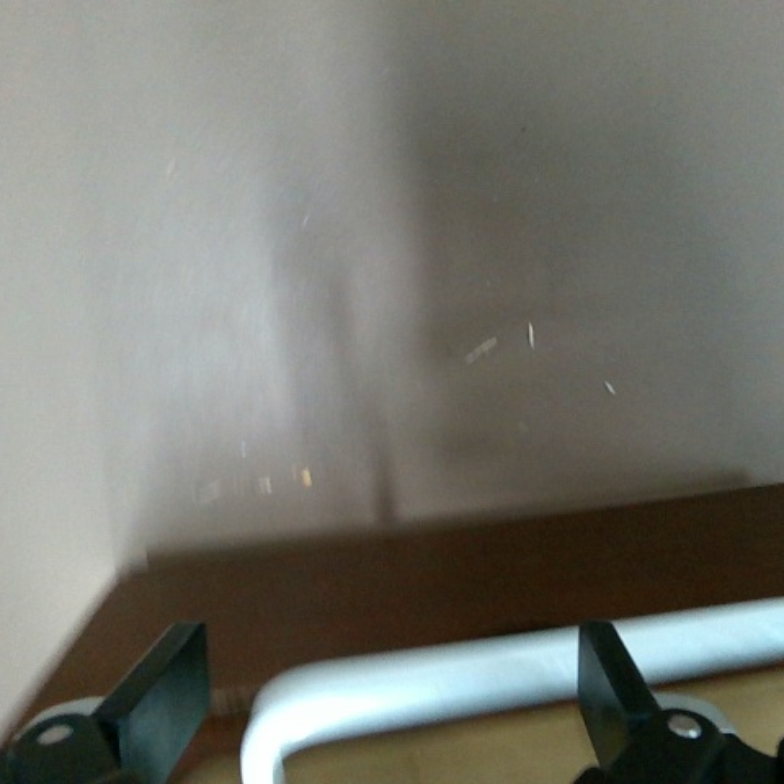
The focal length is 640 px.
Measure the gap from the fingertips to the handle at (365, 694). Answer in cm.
My estimate: 1.5 centimeters.
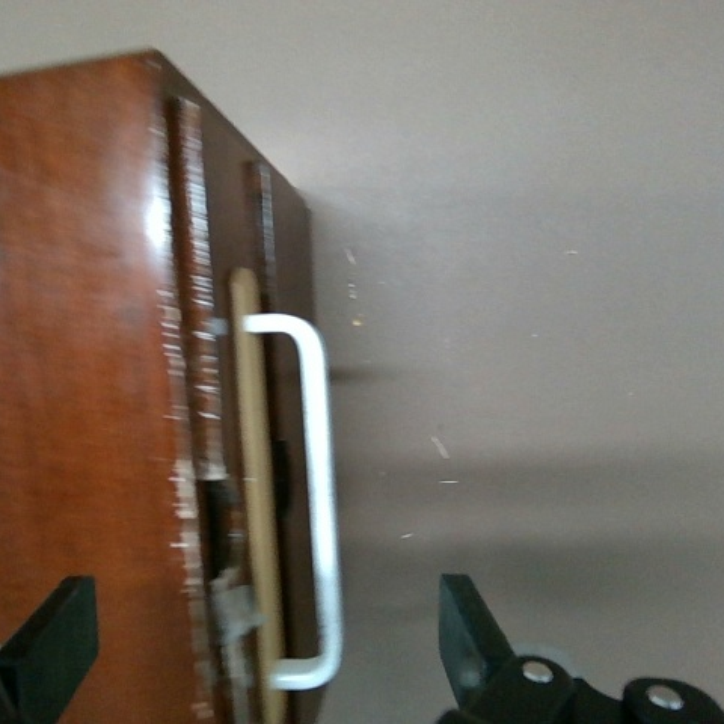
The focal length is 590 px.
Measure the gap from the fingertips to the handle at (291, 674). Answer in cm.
My estimate: 10.8 centimeters.
